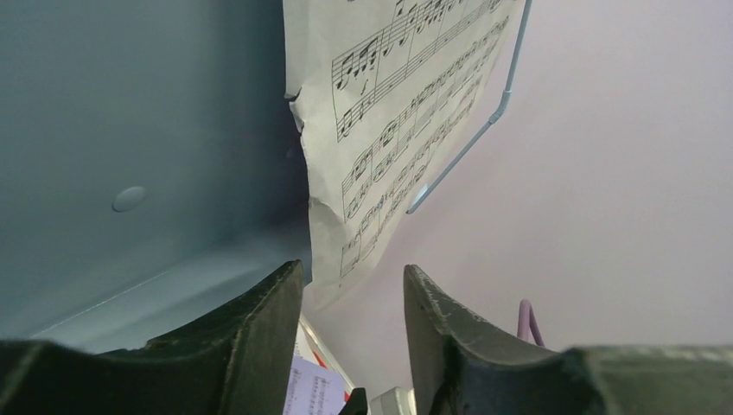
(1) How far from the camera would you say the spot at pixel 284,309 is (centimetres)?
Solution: 12.1cm.
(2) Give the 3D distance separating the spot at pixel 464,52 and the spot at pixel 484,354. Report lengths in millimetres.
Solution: 156mm.
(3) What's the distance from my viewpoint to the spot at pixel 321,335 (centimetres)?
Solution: 77.1cm.
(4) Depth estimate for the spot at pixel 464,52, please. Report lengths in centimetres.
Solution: 18.0cm.
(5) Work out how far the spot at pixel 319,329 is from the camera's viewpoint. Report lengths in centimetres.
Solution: 77.4cm.
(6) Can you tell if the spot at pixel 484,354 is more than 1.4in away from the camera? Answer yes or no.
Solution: Yes.
